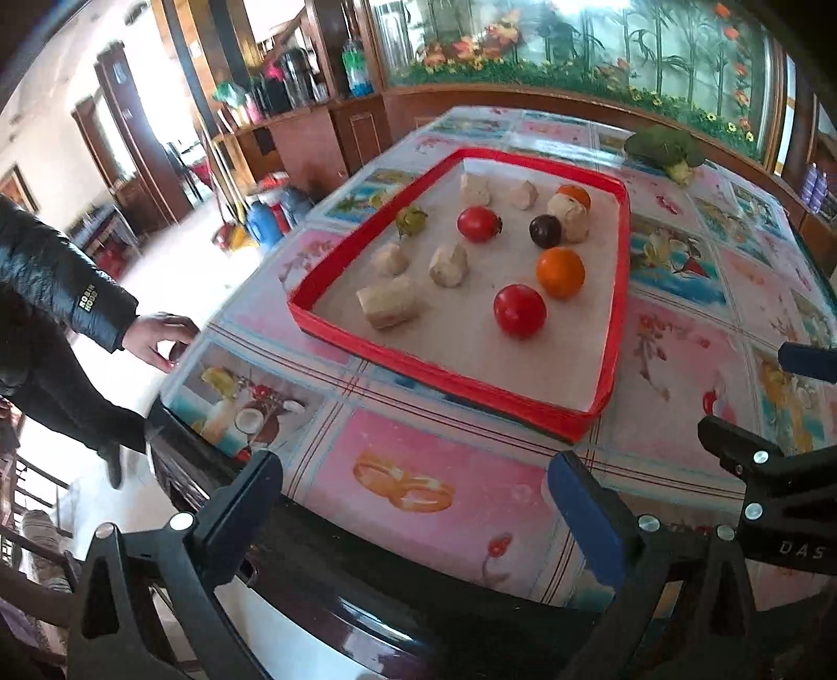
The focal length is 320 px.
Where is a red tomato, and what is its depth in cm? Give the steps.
Location: (518, 305)
Edge pixels: (500, 291), (539, 330)
Size in pixels = √((539 − 500)² + (330 − 291)²) = 55 px
Real size ≈ 3.2 cm
Distance = focal length × real size / size in pixels = 320 × 3.2 / 55 = 18.6 cm
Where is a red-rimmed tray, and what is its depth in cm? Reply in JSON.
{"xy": [556, 419], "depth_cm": 13.4}
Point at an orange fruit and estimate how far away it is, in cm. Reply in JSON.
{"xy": [562, 272], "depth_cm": 19.0}
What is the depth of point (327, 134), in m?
1.157
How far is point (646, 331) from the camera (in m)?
0.181
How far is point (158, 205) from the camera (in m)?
2.350
